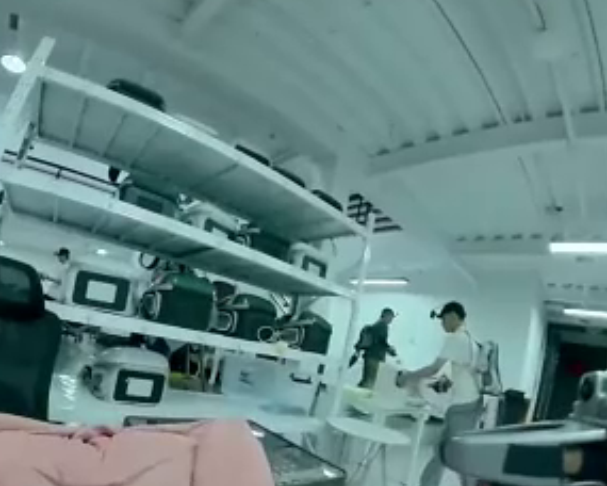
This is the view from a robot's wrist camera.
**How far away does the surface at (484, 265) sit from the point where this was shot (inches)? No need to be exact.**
About 186 inches.

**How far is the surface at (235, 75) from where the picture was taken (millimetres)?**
About 2184 millimetres.

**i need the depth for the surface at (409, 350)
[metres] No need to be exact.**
About 5.04 metres.

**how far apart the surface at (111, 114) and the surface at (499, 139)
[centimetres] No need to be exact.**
About 248 centimetres.

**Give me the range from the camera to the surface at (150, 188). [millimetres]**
About 1434 millimetres.

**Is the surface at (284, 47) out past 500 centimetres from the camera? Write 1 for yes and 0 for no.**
0

